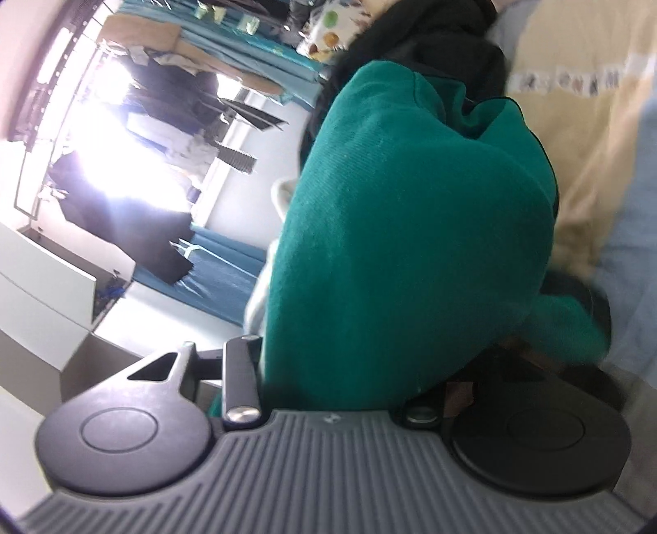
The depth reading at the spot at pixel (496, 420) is 2.0 inches.
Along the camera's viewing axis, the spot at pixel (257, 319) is 19.3 inches out.
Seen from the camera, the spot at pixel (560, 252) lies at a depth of 6.4 inches.
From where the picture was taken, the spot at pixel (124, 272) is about 71.6 inches away.
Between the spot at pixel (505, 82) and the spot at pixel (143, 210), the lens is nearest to the spot at pixel (505, 82).
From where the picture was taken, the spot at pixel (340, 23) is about 39.5 inches away.
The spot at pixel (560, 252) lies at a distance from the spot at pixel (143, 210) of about 53.0 inches.
